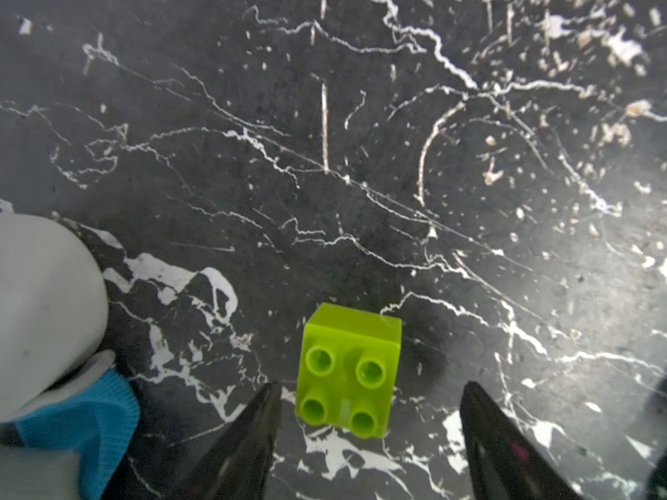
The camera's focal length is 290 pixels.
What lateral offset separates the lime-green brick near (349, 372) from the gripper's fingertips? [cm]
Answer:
0.8 centimeters left.
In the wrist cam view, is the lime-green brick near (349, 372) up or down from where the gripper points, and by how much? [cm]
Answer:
1.2 centimeters up.
